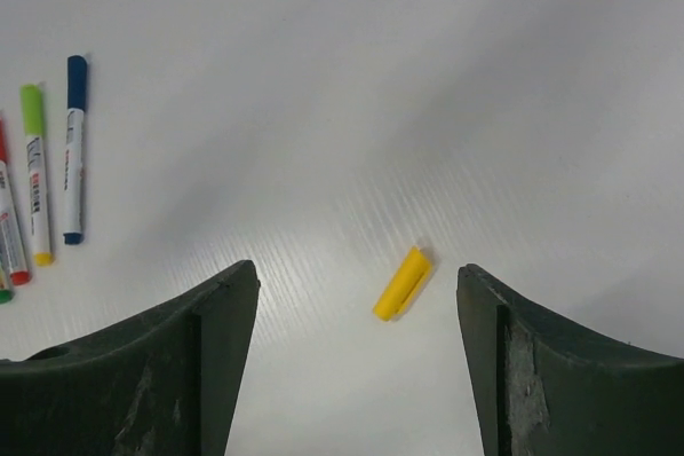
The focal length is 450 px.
### Determine how far the end effector tips are from the yellow cap @ 415,268. Tell me briefly.
About 90 mm.

### Estimate how much forward motion is left before the fingertips draw even with the lime green cap @ 31,96. Tell me briefly.
206 mm or so.

### Where does the lime green cap @ 31,96 sit, left or right, with respect to the gripper? Tell me briefly.
Should be left.

### lateral offset of the dark blue cap @ 77,62 from the gripper fingers? Answer in a sentence.
My estimate is 220 mm left.

### Estimate how far from the lens the dark blue cap @ 77,62 is. Tell me briefly.
Looks like 332 mm.

